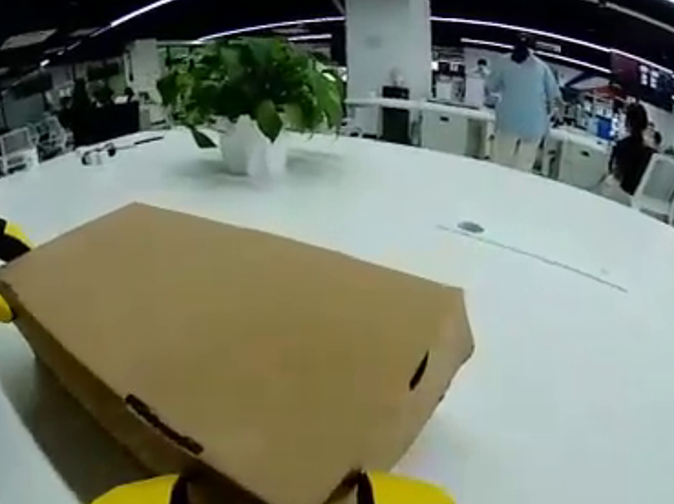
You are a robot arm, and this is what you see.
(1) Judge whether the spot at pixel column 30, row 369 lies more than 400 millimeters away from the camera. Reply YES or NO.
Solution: NO
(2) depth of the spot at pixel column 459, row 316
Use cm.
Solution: 18.2 centimeters
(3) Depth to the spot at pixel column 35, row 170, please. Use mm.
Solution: 1095 millimeters
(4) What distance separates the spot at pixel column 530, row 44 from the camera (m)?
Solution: 2.231 meters
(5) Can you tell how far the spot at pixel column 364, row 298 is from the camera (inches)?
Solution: 6.9 inches
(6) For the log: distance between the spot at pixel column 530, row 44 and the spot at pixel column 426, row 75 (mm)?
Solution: 3415 millimeters
